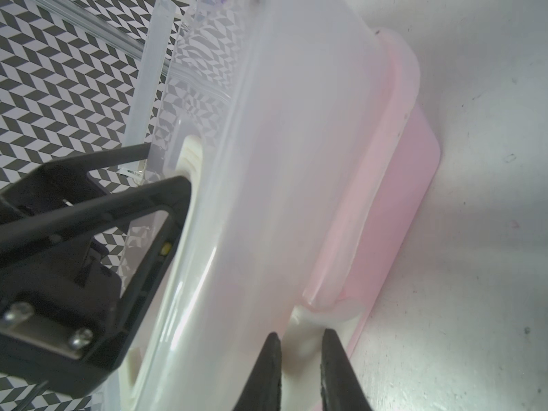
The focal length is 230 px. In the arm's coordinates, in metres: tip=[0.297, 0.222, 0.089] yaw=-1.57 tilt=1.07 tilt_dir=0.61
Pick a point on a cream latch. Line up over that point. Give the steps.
Cream latch: pixel (312, 322)
Spot straight below the gripper: (377, 326)
Error right in the image: about 0.015 m (as if seen from straight overhead; perspective puts the point's pixel left of the landing spot)
Error up in the image: about 0.008 m
Image right, in the arm's axes = (cos(yaw), sin(yaw)) = (cos(-1.57), sin(-1.57)) = (0.001, -1.000)
Image up, in the arm's axes = (-sin(yaw), cos(yaw)) = (1.000, 0.001)
Move = error right * image right + error up * image up = 0.015 * (0.001, -1.000) + 0.008 * (1.000, 0.001) = (0.008, -0.015) m
Goal = tip + move = (0.297, 0.222) + (0.008, -0.015) = (0.305, 0.207) m
Distance to move = sqrt(0.008^2 + (-0.015)^2) = 0.017 m
Lined up before the move (within 0.02 m)? 0.017 < 0.02, so yes
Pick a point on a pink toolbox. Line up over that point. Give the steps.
Pink toolbox: pixel (401, 220)
Spot straight below the gripper: (377, 326)
Error right in the image: about 0.029 m
Error up in the image: about 0.058 m
Image right, in the arm's axes = (cos(yaw), sin(yaw)) = (cos(-1.57), sin(-1.57)) = (0.001, -1.000)
Image up, in the arm's axes = (-sin(yaw), cos(yaw)) = (1.000, 0.001)
Move = error right * image right + error up * image up = 0.029 * (0.001, -1.000) + 0.058 * (1.000, 0.001) = (0.058, -0.029) m
Goal = tip + move = (0.297, 0.222) + (0.058, -0.029) = (0.355, 0.193) m
Distance to move = sqrt(0.058^2 + (-0.029)^2) = 0.065 m
Lined up before the move (within 0.02 m)? 0.065 >= 0.02, so no
